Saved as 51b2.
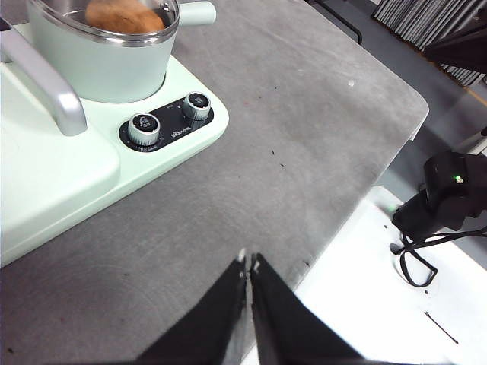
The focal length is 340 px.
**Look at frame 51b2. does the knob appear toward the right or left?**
left

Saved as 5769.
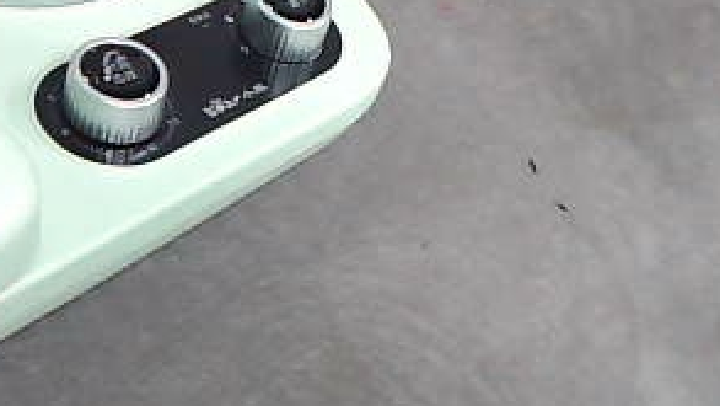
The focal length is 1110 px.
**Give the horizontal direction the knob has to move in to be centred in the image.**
right

